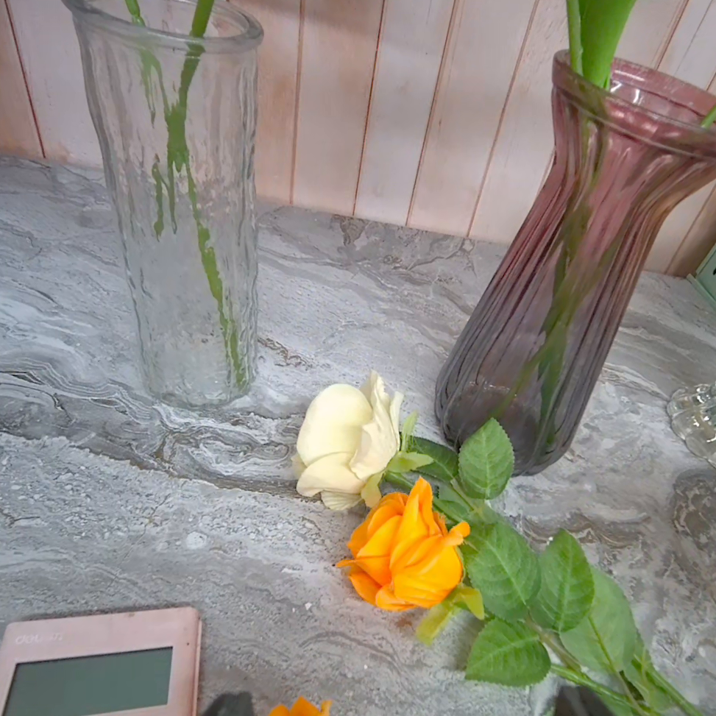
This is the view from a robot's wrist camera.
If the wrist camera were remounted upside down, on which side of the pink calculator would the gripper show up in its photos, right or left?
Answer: left
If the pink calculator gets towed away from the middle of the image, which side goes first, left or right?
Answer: left
